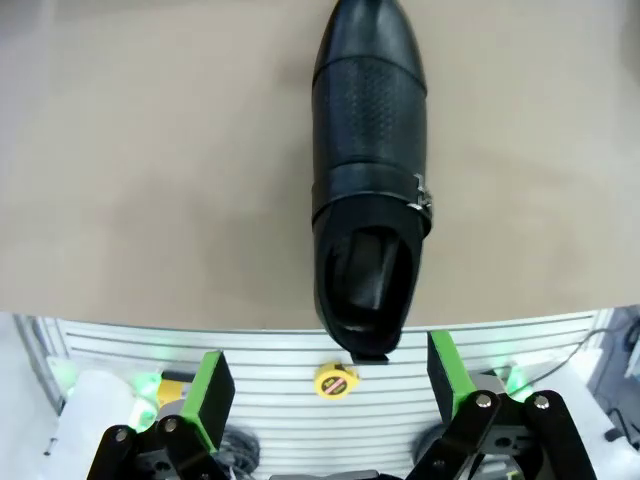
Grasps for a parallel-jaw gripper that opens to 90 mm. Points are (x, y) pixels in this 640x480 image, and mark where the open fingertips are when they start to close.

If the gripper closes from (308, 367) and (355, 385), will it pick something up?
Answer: Yes

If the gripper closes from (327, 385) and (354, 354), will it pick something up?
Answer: No

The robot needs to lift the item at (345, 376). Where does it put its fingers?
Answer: [[307, 380], [364, 373]]

